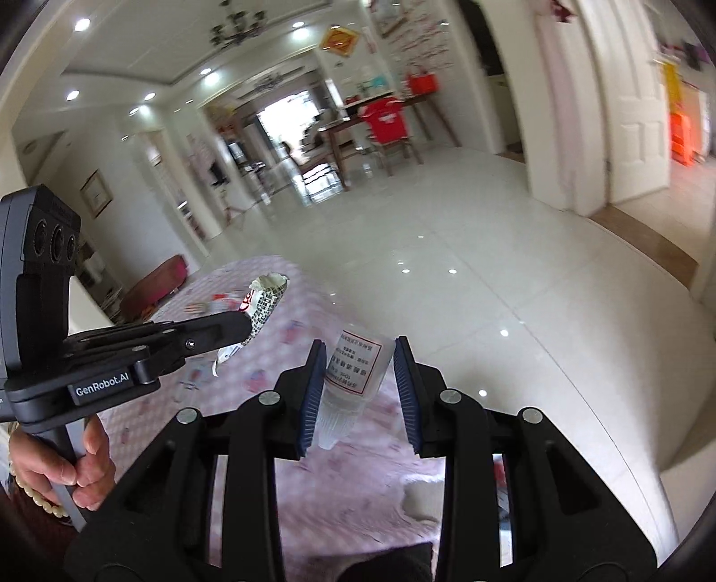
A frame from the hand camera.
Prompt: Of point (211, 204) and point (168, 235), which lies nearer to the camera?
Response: point (168, 235)

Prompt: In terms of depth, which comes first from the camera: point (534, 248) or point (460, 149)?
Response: point (534, 248)

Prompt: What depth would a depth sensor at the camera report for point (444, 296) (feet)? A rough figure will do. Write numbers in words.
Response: four feet

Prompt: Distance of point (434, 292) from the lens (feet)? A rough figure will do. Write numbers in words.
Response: four feet

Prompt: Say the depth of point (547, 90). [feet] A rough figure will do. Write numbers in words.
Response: three feet

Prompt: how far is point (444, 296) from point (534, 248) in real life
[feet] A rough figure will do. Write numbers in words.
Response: two feet

